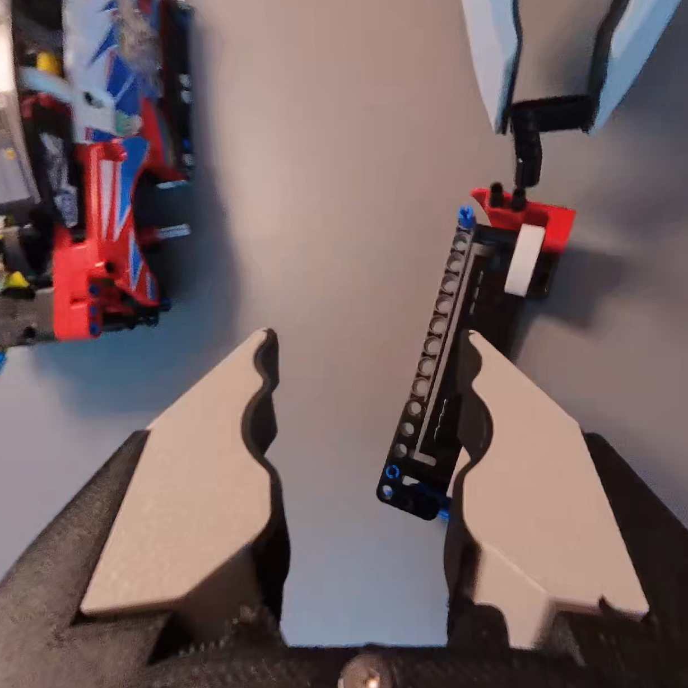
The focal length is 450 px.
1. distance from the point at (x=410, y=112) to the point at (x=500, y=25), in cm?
7.4 cm.
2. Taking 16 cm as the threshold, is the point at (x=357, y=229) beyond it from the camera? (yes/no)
Yes.
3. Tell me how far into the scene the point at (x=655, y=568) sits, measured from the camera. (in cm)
6.2 cm.
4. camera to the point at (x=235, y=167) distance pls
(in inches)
9.0 in.
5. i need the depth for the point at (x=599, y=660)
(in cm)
5.1 cm.
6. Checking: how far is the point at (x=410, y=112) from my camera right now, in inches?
8.1 in.
